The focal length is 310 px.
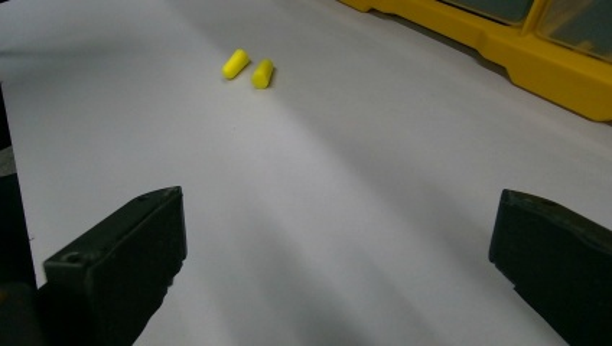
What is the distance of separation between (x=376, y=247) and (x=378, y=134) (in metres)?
0.072

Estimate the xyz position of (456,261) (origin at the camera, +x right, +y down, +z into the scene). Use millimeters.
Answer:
(66, 39, 137)

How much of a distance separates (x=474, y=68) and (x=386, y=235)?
0.143 m

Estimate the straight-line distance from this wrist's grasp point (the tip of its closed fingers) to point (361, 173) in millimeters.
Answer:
64

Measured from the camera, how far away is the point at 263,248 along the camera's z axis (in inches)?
6.03

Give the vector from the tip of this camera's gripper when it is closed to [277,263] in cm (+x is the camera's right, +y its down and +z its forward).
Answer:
(-2.2, 3.6, 3.5)

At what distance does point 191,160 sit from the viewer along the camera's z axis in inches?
7.71

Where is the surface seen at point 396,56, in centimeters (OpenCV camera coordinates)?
(6.8, -8.7, 23.3)

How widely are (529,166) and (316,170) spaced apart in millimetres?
111

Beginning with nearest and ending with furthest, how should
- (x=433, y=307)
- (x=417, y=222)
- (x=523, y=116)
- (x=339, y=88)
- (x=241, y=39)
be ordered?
(x=433, y=307) → (x=417, y=222) → (x=523, y=116) → (x=339, y=88) → (x=241, y=39)

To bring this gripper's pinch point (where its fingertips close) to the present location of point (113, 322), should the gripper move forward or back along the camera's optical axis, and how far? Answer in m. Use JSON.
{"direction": "back", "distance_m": 0.055}

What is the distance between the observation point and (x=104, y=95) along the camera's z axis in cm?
25.3

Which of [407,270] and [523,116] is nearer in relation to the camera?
[407,270]

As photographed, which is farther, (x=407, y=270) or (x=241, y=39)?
(x=241, y=39)

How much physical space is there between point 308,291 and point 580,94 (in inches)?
7.10

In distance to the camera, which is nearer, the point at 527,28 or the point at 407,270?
the point at 407,270

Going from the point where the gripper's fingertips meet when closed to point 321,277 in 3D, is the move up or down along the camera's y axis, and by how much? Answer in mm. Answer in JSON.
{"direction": "down", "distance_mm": 40}

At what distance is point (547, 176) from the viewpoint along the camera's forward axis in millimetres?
156

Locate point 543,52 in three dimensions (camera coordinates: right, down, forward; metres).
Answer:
(0.136, -0.069, 0.178)

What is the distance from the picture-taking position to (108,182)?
0.637ft

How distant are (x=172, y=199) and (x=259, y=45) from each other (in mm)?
223

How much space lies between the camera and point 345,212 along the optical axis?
6.26 inches

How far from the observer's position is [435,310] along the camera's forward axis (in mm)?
126

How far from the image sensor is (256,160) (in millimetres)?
189

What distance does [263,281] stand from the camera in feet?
0.469

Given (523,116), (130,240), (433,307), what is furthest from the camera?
(523,116)
